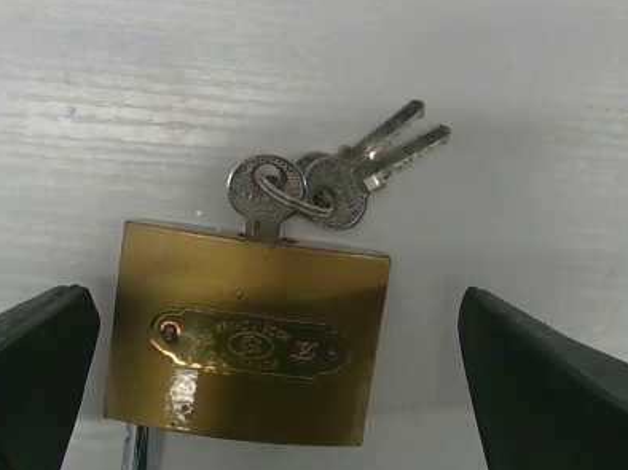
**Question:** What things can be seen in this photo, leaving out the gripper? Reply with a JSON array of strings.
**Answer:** ["padlock", "keys", "key ring"]

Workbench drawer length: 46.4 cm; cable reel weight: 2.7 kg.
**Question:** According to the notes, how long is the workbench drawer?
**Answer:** 46.4 cm

**Question:** How big is the gap between the gripper tips and the key at (x=263, y=196)? Tell me briefly.
**Answer:** approx 2.7 cm

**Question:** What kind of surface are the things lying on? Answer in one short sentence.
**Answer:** They are lying on a pale, whitish surface with a faint wood-like grain.

**Question:** How far is the brass padlock at (x=247, y=336) from where the picture was taken? Tell me briefly.
**Answer:** The camera is 15.3 cm from the brass padlock at (x=247, y=336).

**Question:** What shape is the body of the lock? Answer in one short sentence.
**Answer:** The lock's body is roughly rectangular.

